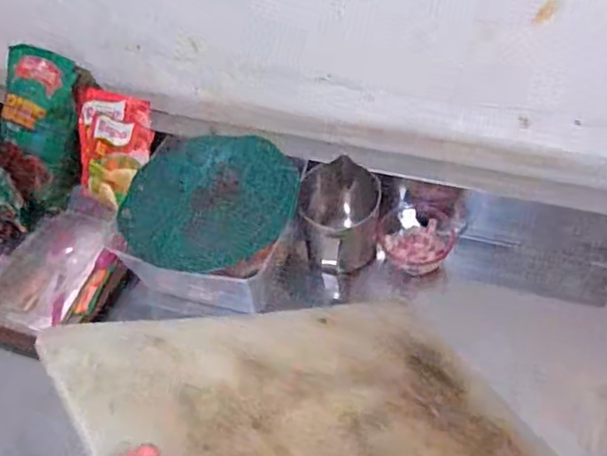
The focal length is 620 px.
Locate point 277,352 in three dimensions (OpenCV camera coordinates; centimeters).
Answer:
(-2.1, 10.4, 51.7)

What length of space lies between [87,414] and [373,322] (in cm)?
35.3

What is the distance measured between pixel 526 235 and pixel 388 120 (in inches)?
8.84

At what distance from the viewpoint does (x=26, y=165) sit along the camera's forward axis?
80.6 cm

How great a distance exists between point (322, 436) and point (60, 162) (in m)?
0.576

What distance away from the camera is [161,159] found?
793 millimetres

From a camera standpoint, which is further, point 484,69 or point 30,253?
point 30,253

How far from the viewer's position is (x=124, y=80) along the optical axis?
0.825 meters

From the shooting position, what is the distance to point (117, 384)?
38.3 cm

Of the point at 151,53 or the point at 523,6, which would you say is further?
the point at 151,53

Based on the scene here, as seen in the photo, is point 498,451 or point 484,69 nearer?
point 498,451

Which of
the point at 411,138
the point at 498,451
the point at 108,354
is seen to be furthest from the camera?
the point at 411,138

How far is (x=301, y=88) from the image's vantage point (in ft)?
2.488

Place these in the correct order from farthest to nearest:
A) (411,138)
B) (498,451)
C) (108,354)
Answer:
(411,138) > (498,451) > (108,354)

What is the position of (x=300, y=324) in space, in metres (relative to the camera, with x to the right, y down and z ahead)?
(-0.003, 0.091, 0.581)

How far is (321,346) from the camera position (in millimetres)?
558

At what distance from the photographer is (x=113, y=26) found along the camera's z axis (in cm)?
78.2

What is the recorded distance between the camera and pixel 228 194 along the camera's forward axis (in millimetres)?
764

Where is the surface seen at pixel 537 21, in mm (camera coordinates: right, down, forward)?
(258, -227, 682)

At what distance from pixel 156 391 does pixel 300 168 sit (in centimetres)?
39.6

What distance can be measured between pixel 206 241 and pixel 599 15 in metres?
0.509

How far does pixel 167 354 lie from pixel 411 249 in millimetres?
388

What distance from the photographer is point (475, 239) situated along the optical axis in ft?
2.574
